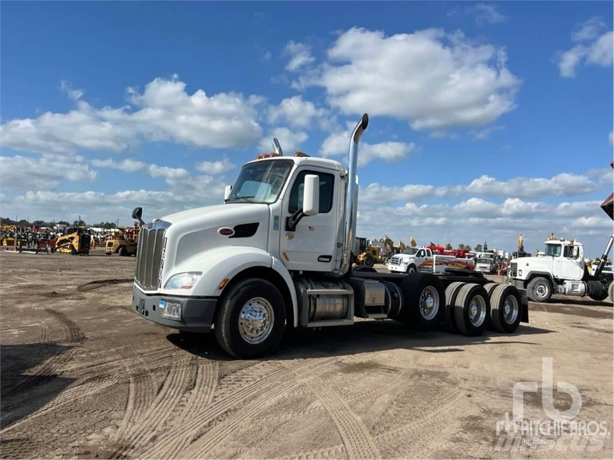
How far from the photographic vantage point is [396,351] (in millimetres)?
7570

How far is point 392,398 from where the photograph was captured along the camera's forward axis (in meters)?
5.14

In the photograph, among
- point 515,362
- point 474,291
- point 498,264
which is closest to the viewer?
point 515,362

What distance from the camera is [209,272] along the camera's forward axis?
6.05m

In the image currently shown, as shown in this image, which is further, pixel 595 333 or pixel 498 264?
pixel 498 264

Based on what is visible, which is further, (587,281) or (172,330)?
(587,281)

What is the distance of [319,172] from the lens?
7.66 m

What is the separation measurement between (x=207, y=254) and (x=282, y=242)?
1261mm

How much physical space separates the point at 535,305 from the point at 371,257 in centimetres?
2460

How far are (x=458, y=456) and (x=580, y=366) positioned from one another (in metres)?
4.67

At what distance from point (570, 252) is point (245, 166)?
703 inches

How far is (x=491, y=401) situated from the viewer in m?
5.19

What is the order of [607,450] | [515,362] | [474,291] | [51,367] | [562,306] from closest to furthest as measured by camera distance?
[607,450] < [51,367] < [515,362] < [474,291] < [562,306]

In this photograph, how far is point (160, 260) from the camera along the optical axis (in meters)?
6.35

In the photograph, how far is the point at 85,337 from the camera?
7.34 metres

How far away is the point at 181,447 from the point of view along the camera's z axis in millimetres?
3744

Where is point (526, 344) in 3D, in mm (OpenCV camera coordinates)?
(4311, 2259, 8969)

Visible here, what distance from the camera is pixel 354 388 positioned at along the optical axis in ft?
17.8

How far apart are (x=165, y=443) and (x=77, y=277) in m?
16.2

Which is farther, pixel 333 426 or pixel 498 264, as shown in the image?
pixel 498 264

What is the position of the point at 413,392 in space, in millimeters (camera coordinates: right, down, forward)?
(1259, 1919, 5395)

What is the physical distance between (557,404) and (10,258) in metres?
30.1

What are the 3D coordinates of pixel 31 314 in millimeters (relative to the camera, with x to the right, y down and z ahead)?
(-5651, 1740, 9352)
